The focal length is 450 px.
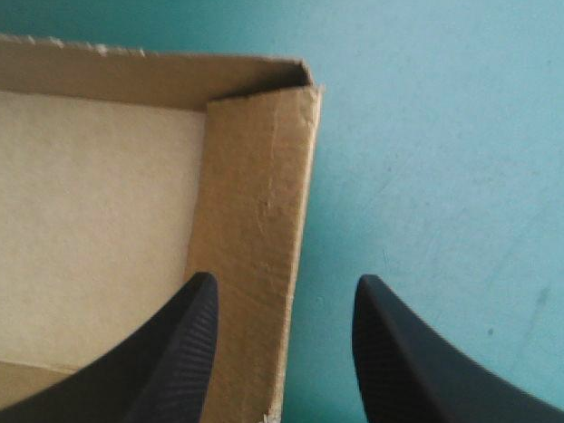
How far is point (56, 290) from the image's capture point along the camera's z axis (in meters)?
0.280

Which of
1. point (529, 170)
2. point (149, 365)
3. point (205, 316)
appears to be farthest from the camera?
point (529, 170)

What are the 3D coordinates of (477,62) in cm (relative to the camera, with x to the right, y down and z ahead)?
(12.0, -9.2, 27.5)

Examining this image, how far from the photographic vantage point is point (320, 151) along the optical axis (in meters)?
0.280

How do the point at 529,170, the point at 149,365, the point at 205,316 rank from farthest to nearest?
the point at 529,170 → the point at 205,316 → the point at 149,365

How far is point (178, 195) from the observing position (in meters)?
0.275

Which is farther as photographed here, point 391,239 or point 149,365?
point 391,239

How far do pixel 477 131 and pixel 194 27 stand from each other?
189 mm

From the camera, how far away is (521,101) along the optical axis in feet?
0.896

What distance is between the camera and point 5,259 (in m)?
0.280

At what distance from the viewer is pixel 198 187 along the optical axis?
0.274 meters

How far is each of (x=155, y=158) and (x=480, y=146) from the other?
0.199 metres

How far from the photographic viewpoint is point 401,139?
0.911ft

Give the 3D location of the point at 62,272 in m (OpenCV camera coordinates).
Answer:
(-0.135, 0.037, 0.280)

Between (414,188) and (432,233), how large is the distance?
0.029 m

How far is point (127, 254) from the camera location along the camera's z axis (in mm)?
278

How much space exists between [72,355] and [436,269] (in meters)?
0.228

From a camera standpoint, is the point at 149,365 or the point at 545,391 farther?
the point at 545,391

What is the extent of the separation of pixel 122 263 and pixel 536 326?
252 millimetres

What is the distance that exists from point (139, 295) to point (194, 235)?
0.051 meters

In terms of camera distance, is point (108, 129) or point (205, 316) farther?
point (108, 129)

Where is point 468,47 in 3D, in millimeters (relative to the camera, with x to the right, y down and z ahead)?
(115, -102, 275)

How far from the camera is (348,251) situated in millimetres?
280
